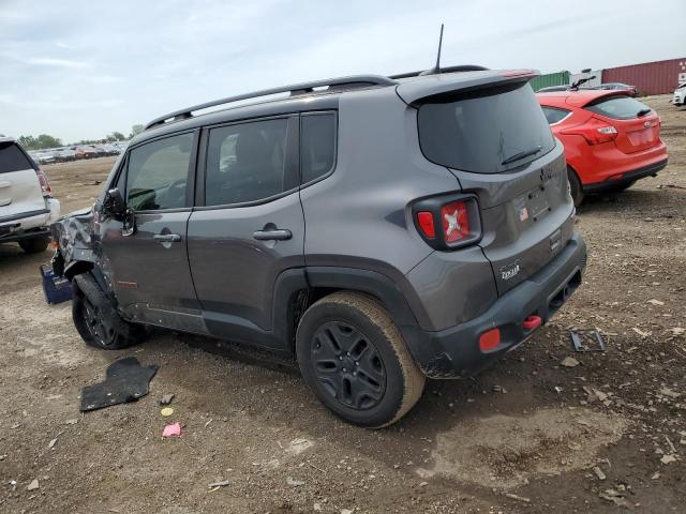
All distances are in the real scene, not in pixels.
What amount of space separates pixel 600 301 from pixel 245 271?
9.44 feet

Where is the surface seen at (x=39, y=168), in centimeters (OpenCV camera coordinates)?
(-433, -126, 780)

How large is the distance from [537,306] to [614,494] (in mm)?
891

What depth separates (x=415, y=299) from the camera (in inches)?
99.5

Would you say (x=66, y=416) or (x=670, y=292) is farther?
(x=670, y=292)

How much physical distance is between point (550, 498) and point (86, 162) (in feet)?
171

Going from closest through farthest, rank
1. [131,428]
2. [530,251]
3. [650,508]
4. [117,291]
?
[650,508], [530,251], [131,428], [117,291]

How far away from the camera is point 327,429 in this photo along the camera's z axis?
3.12 meters

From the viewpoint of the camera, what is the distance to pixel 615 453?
2635mm

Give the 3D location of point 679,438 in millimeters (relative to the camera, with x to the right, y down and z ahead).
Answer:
(1647, 891, 2684)

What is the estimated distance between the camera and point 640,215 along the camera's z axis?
671 centimetres

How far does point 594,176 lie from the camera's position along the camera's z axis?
6926 millimetres

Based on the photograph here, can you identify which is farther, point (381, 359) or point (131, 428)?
point (131, 428)

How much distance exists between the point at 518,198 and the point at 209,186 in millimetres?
1842

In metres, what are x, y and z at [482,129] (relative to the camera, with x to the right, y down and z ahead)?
(0.70, -0.64, 2.74)

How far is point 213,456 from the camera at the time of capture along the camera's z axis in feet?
9.90

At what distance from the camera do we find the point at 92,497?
2.81m

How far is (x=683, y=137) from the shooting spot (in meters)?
13.6

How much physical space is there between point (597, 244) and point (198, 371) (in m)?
4.25

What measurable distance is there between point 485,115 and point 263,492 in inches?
86.0

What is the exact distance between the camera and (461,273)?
250cm

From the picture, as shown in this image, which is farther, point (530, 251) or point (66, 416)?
point (66, 416)

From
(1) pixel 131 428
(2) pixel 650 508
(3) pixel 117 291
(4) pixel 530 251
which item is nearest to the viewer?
(2) pixel 650 508
